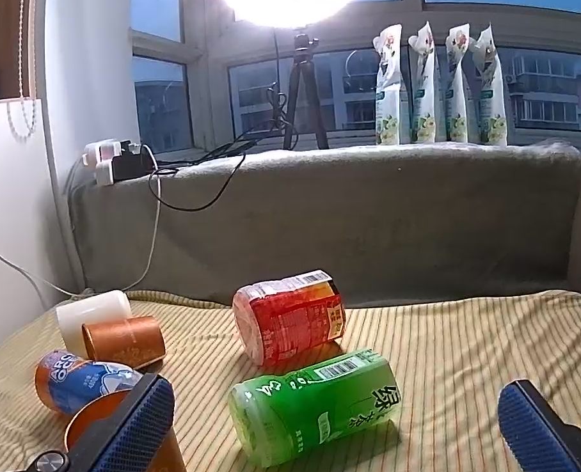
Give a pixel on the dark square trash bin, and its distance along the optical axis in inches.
Not in the image.

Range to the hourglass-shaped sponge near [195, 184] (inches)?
Not found.

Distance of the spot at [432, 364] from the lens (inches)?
13.7 inches.

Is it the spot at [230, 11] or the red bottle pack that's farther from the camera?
The spot at [230, 11].

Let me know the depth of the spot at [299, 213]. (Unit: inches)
21.4 inches.

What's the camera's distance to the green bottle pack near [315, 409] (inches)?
9.7 inches.

